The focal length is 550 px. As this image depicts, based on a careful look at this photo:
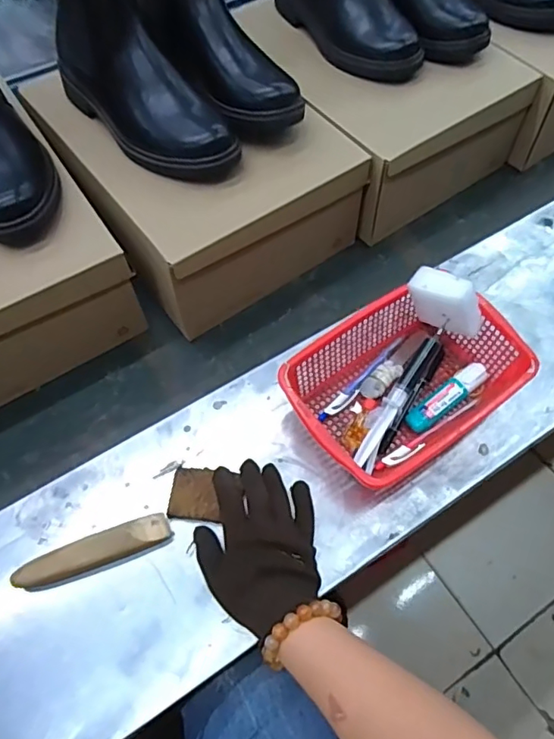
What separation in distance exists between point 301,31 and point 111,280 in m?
0.429

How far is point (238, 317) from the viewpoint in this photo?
0.646m

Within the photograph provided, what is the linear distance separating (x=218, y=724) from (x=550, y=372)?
0.482 metres

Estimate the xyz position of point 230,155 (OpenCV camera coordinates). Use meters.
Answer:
(-0.047, -0.218, 0.568)

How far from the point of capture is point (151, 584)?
48.2 cm

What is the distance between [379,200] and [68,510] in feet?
1.540

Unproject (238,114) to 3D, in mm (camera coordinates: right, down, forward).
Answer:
(-38, -256, 561)

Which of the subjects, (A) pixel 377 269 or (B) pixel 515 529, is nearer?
(A) pixel 377 269

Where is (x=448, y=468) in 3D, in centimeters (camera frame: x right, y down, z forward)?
(17.1, 9.9, 53.5)

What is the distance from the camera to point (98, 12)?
20.89 inches

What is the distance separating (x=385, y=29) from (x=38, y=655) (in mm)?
740

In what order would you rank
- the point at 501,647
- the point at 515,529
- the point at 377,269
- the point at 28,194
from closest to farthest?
1. the point at 28,194
2. the point at 377,269
3. the point at 501,647
4. the point at 515,529

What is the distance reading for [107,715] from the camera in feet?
1.437

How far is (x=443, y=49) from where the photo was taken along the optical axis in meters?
0.675

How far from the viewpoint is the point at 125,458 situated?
547 millimetres

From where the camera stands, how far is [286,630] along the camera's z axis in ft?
1.346

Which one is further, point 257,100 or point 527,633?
point 527,633

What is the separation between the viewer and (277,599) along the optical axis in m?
0.444

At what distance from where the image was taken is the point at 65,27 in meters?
0.579

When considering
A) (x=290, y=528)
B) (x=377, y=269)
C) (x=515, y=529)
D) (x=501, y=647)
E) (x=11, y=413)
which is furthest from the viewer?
(x=515, y=529)

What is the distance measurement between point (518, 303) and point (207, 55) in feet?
1.418

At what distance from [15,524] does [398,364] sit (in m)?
0.404

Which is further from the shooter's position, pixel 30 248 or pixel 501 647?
pixel 501 647
